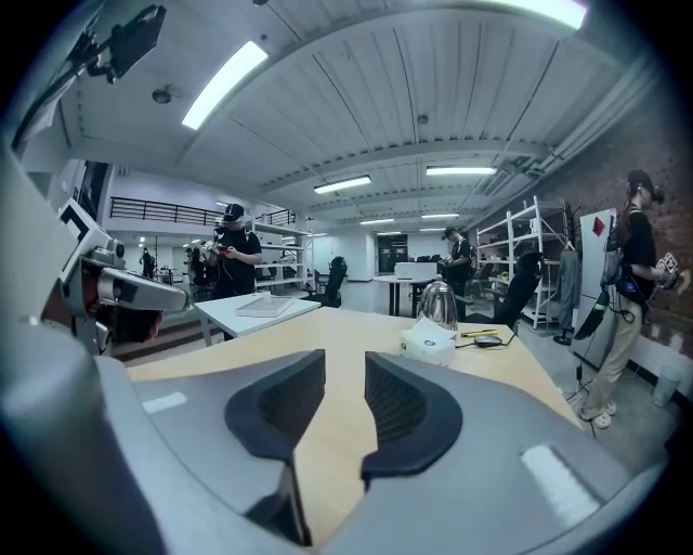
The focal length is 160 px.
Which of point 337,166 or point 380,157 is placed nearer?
point 380,157

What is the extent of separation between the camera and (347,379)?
0.364 metres

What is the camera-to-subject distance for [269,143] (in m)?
1.983

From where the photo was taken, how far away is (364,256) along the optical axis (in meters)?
5.381

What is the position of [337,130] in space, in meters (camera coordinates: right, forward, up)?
(-0.138, 1.872, 1.981)

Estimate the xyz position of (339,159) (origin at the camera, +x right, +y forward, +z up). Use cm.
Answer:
(-13.7, 258.8, 200.1)

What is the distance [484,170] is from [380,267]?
13.944 feet

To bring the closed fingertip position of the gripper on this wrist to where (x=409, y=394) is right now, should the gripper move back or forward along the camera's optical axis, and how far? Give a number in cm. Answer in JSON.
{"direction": "back", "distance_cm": 5.8}

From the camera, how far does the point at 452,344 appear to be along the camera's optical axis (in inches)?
14.49

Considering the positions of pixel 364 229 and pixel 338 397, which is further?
pixel 364 229

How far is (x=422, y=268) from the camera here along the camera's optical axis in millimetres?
2320

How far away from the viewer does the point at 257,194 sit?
3.316 metres

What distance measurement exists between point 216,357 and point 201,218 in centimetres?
954.9

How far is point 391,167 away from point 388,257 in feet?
10.630

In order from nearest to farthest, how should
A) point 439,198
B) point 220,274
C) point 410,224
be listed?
point 220,274 < point 439,198 < point 410,224

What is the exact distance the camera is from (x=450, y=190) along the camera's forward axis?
11.452ft

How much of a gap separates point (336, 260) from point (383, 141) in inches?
78.89

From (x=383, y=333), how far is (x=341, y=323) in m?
0.211

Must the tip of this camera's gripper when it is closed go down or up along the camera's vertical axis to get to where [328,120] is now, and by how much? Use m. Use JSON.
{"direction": "up", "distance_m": 2.025}

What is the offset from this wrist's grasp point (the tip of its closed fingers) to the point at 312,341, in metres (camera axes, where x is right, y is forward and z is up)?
(-0.121, 0.462, -0.205)

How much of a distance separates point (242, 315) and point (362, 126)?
8.403 feet

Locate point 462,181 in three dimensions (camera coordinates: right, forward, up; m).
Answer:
(2.711, 3.076, 2.119)

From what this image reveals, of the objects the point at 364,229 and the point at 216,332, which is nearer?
the point at 216,332

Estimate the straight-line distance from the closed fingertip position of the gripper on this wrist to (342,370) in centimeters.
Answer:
36.7

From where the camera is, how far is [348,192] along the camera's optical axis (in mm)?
4089

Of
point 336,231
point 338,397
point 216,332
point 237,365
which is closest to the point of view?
point 338,397

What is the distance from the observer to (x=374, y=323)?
2.421 feet
